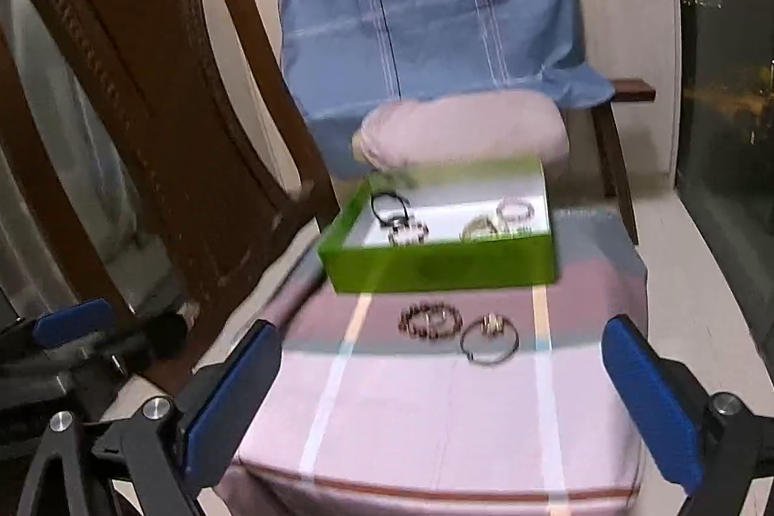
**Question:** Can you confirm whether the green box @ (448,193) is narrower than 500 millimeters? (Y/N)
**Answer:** Y

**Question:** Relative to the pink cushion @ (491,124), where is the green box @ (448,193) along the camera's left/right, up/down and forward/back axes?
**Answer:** 79 millimeters left, 127 millimeters down, 88 millimeters back

